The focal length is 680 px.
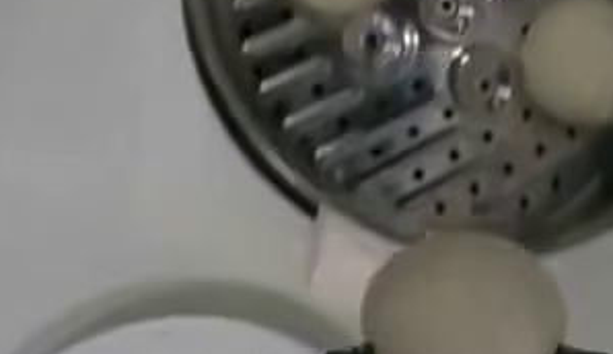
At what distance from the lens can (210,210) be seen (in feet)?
1.696

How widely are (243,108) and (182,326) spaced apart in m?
0.203

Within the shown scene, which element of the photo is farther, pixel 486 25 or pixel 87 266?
pixel 87 266

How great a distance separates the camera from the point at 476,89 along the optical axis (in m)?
0.398

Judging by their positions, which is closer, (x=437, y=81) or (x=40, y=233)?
(x=437, y=81)

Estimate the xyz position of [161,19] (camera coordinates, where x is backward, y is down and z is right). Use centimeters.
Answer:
(-52.5, -11.4, -10.2)

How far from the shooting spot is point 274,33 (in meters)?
0.386

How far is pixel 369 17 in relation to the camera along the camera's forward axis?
1.288ft

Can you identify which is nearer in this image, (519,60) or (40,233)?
(519,60)

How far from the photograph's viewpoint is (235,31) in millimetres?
383

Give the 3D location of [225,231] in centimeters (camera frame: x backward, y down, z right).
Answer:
(-51.7, 4.1, -5.7)

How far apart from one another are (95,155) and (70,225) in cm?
5.2

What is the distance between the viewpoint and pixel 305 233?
52.3 cm

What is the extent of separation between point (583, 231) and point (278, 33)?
197 millimetres

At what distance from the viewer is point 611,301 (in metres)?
0.545

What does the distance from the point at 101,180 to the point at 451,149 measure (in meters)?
0.256

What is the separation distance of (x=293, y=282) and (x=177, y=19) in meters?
0.213

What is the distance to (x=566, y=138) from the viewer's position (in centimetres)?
39.9

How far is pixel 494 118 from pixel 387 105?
2.64 inches

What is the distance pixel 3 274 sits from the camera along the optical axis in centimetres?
49.8

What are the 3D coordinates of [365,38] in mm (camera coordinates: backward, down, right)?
(-391, -80, 35)
